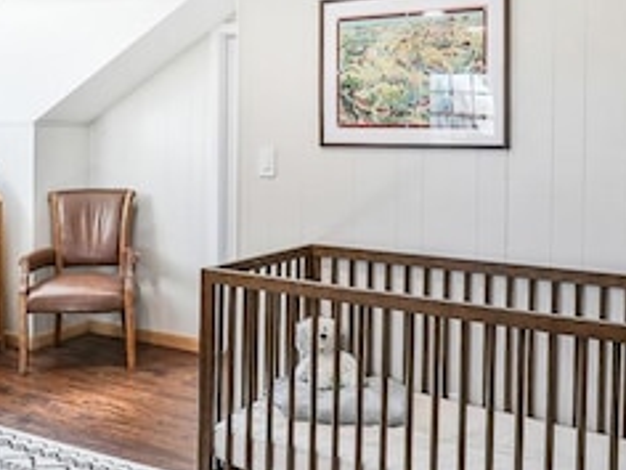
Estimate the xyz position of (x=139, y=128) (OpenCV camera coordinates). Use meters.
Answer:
(-1.04, -0.62, 5.72)

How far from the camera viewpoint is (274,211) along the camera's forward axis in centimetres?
383

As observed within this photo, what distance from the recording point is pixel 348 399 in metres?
2.86

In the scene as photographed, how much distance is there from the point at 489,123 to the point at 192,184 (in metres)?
2.56

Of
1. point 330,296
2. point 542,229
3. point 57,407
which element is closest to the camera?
point 330,296

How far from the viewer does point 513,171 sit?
330 cm

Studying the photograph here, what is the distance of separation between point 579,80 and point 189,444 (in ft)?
6.62

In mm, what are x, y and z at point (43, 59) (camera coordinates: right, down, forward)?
(-1494, -960, 5334)

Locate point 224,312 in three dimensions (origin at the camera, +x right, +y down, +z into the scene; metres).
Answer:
(-0.28, 0.24, 2.97)

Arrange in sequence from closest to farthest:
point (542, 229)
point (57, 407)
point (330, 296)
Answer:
1. point (330, 296)
2. point (542, 229)
3. point (57, 407)

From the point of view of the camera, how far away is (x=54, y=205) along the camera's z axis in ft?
17.8

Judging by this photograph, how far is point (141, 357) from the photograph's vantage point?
212 inches

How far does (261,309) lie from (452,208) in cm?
87

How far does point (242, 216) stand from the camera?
3.91m

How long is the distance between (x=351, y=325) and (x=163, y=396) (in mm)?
1756

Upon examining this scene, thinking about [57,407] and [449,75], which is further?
[57,407]

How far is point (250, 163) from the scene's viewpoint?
387 centimetres

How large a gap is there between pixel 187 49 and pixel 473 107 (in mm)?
2572

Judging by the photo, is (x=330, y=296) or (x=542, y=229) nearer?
(x=330, y=296)

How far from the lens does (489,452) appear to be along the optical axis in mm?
2369

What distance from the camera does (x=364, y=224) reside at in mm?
3618

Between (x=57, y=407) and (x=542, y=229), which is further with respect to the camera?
(x=57, y=407)

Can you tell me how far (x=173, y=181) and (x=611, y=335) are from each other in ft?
12.1
